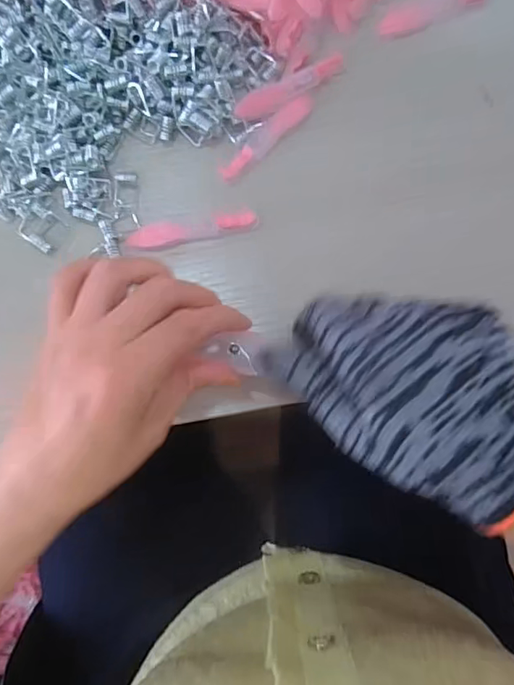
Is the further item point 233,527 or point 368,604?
point 233,527

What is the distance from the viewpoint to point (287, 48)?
0.312 metres

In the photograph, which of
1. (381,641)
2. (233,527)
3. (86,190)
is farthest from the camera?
(233,527)

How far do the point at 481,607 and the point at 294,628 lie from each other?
246 millimetres

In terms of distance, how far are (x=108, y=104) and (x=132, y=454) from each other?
8.33 inches

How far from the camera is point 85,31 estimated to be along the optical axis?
1.012 feet

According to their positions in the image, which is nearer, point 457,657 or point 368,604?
point 457,657

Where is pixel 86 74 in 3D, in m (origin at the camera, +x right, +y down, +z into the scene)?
(-0.103, -0.162, 0.308)

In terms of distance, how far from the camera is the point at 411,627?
0.887 feet

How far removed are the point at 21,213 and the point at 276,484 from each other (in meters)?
0.364

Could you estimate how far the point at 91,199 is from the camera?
30.9 centimetres

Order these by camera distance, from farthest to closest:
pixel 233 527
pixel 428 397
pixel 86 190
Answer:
pixel 233 527 > pixel 86 190 > pixel 428 397

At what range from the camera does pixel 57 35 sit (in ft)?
1.017

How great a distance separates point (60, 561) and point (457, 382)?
0.436 metres

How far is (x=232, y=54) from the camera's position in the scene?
1.039ft

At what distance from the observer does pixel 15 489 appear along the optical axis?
23.7cm

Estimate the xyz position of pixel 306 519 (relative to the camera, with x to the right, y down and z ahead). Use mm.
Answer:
(52, 185, 531)

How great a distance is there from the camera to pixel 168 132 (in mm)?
316

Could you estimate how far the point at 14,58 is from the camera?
0.311 meters

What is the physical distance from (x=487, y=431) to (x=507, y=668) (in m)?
0.108

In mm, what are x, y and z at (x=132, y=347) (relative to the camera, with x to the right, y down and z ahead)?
(-54, 2, 223)

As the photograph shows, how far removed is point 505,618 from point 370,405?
0.327 m

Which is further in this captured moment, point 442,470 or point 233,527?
point 233,527
